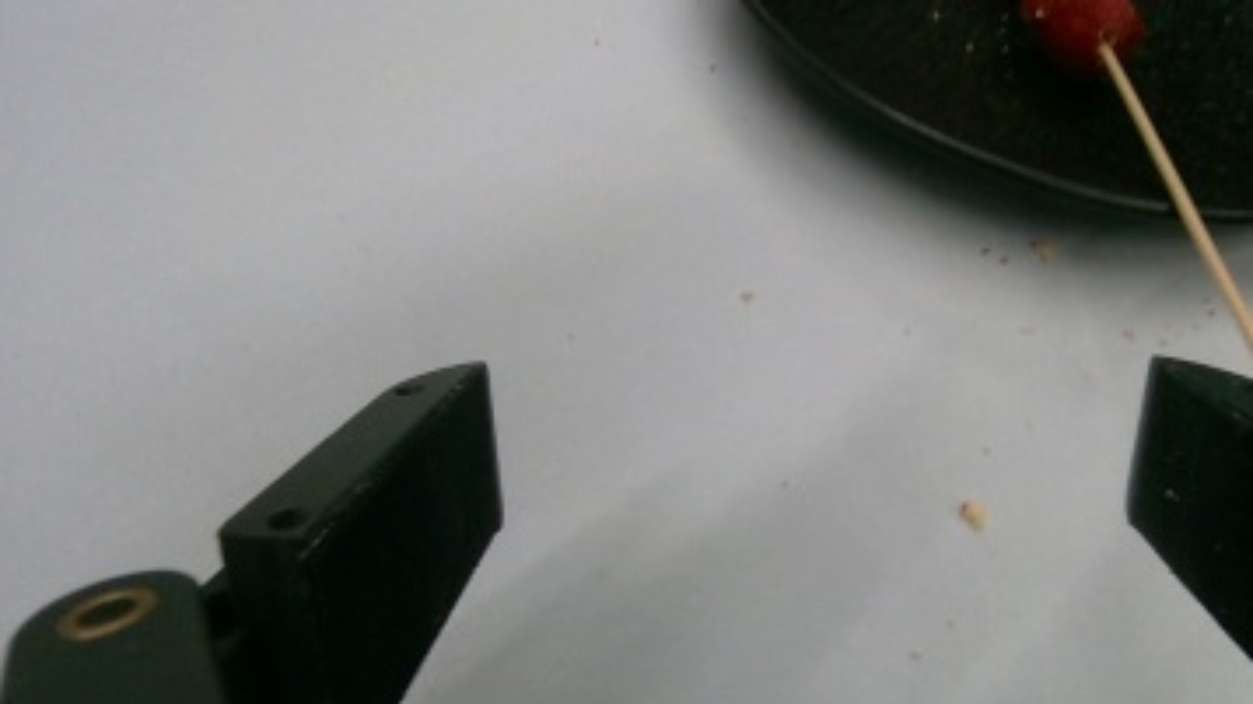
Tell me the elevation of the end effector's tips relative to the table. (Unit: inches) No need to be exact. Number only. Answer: 1
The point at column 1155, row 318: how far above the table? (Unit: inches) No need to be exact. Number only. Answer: 0
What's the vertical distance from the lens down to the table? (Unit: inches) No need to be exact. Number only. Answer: 5
